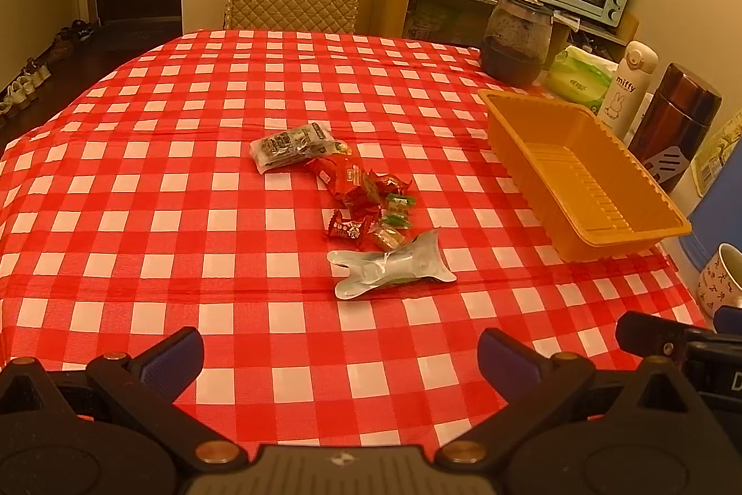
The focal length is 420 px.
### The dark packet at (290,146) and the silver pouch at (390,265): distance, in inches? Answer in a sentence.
distance from the dark packet at (290,146) to the silver pouch at (390,265) is roughly 6.9 in

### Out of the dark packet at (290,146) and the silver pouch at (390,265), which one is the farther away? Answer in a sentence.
Checking the dark packet at (290,146) against the silver pouch at (390,265), the farther from the camera turns out to be the dark packet.

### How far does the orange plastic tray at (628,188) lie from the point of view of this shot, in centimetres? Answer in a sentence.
The camera is separated from the orange plastic tray at (628,188) by 47.1 cm.

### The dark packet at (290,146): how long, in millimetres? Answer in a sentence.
The longest measurement of the dark packet at (290,146) is around 88 mm.

